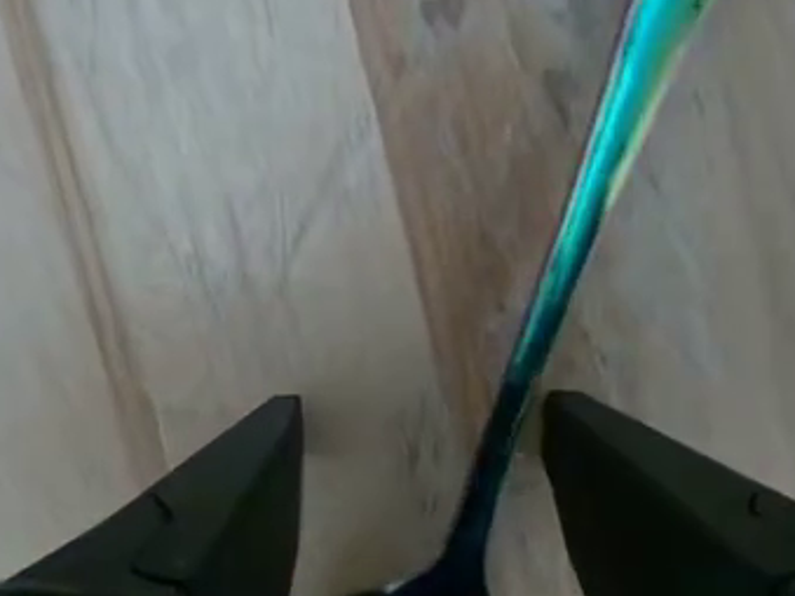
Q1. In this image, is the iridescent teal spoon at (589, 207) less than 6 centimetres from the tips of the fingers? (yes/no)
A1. yes

